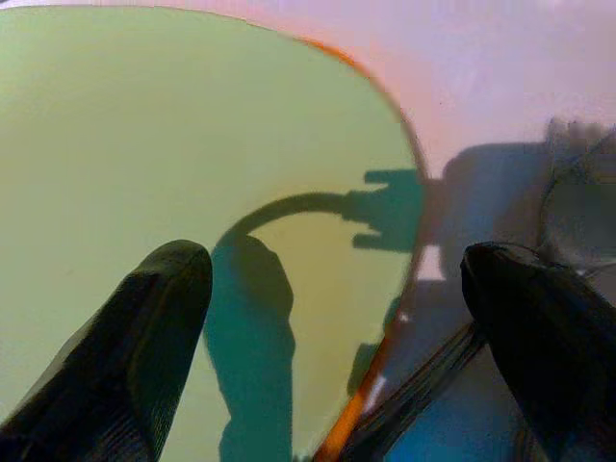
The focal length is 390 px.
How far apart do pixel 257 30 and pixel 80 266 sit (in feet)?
0.367

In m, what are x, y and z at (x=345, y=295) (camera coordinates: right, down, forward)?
(0.011, 0.019, 0.110)

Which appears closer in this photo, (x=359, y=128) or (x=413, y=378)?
(x=413, y=378)

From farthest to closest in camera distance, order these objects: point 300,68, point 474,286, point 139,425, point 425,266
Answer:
1. point 300,68
2. point 425,266
3. point 474,286
4. point 139,425

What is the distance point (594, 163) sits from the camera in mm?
121

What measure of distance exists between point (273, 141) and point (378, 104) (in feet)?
0.128

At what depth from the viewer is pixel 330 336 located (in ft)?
0.345

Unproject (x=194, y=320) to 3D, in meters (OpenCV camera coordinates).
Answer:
(-0.025, 0.021, 0.087)

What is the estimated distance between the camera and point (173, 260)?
83mm

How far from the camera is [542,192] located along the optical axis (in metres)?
0.122

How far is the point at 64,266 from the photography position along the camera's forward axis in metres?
0.125

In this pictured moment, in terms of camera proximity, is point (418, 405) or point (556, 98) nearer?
point (418, 405)

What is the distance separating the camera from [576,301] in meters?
0.065

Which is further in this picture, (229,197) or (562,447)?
(229,197)

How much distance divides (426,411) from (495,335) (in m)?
0.030

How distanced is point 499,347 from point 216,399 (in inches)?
2.79

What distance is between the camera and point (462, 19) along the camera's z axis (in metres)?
0.165

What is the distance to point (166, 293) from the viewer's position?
72mm

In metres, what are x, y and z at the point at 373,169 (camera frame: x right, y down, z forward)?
(0.021, -0.019, 0.125)

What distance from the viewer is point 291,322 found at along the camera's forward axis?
0.109 metres

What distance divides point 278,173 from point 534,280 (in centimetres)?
8.1

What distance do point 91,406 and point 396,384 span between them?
0.245 ft

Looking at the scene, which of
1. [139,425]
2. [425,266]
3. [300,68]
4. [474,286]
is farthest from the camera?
[300,68]
